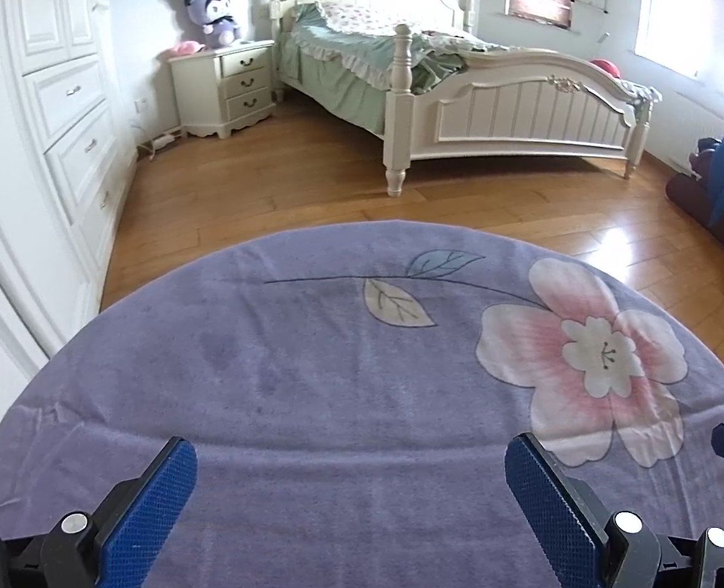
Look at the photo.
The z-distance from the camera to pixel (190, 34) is 1.953 meters.
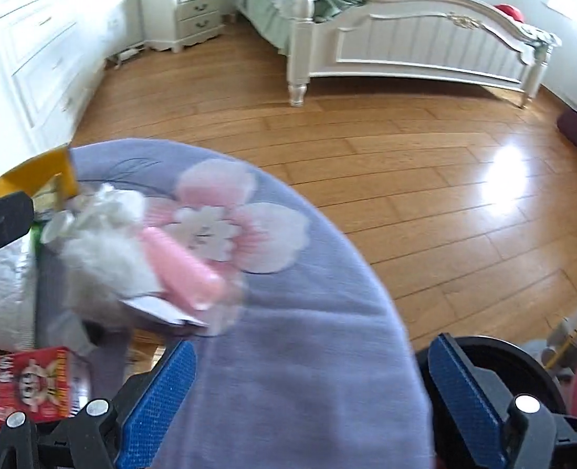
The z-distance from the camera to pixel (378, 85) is 1.689 meters.
